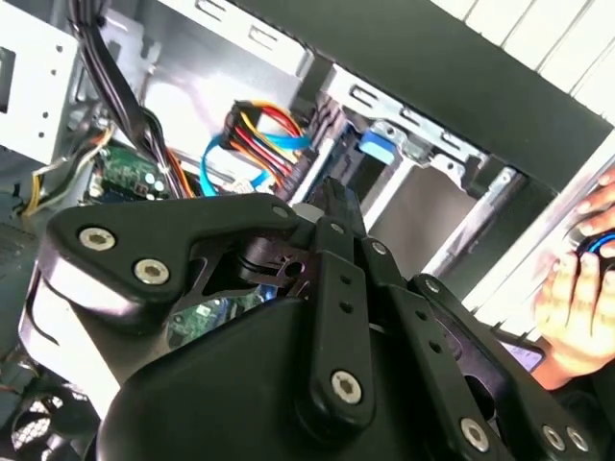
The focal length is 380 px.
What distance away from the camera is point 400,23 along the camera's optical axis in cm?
14.4

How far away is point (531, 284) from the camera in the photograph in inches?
16.41

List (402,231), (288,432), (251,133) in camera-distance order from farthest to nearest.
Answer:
(402,231) > (251,133) > (288,432)

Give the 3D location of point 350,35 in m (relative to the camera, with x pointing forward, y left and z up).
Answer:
(0.146, -0.017, 0.074)

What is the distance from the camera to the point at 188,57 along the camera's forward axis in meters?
0.307

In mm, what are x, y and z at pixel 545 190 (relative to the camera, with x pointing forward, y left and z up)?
(175, -111, 17)

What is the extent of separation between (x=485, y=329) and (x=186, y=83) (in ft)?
0.973

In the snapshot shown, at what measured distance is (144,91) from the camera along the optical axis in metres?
0.320

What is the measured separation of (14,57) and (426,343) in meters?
0.192

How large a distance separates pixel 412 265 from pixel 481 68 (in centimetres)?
14.0

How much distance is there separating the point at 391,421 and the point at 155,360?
0.045 m

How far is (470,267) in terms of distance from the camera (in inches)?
7.68

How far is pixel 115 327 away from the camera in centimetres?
7.0

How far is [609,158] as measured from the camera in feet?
1.148

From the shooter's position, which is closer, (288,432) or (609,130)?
(288,432)

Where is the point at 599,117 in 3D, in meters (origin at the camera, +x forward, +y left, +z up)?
(0.161, -0.125, 0.047)

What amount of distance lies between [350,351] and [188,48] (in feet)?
0.997

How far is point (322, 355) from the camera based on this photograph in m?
0.069

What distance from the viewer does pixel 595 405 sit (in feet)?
1.668

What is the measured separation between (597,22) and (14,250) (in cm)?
50.1

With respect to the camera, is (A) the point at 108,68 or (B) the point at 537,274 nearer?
(A) the point at 108,68

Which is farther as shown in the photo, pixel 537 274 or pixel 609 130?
pixel 537 274

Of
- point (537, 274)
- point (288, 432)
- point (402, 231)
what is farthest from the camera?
point (537, 274)
